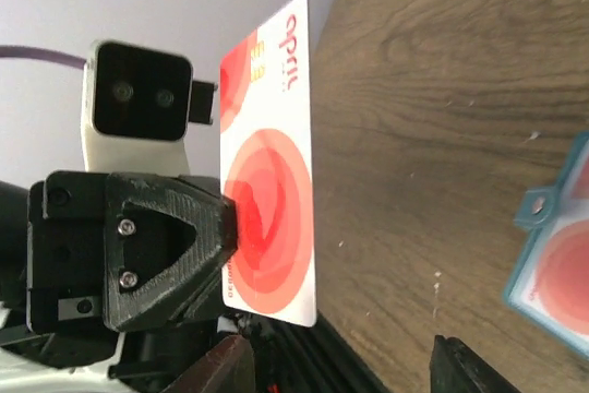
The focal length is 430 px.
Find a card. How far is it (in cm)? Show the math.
Position in the image: (268, 278)
Edge pixels: (262, 25), (270, 315)
Apparent span = √((270 − 262)² + (315 − 25)²) = 290 px
Physical span ≈ 8.5 cm
Depth = focal length × physical span / apparent span = 430 × 8.5 / 290 = 12.6 cm
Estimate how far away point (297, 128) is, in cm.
11.2
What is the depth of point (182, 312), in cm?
17.9
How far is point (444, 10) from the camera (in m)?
0.38
